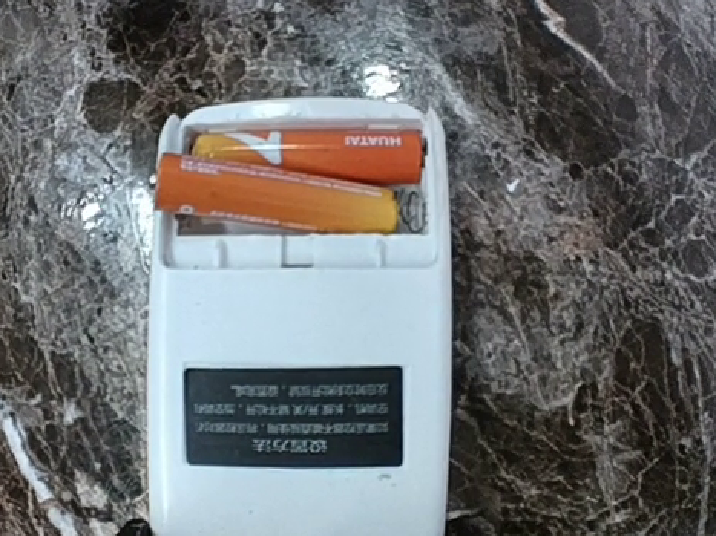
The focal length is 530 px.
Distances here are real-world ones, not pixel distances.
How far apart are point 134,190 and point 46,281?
3.2 cm

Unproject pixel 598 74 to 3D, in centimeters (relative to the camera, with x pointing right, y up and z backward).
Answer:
(5.5, 4.3, -10.6)

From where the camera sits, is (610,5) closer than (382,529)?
No

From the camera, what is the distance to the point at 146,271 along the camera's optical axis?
11.0cm

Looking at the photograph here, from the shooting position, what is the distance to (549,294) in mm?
102

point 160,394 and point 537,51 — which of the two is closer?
point 160,394

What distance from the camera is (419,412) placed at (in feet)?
0.277

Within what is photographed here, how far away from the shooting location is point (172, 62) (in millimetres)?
116

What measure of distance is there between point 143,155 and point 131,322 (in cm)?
3.9

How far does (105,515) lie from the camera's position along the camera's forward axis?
10.5 cm

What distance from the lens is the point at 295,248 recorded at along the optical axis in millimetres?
89

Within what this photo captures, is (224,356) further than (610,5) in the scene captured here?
No

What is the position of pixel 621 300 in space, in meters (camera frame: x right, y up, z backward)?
(0.055, -0.006, -0.100)

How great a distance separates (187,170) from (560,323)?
0.251 ft

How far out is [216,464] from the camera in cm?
8.2

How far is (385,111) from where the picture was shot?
0.314 feet

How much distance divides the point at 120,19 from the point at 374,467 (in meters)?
0.125

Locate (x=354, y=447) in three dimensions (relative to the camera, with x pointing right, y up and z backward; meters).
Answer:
(0.000, -0.029, -0.083)

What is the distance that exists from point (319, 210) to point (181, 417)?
0.043 metres

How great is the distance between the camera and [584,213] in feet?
0.337

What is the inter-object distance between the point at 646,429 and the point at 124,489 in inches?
4.56
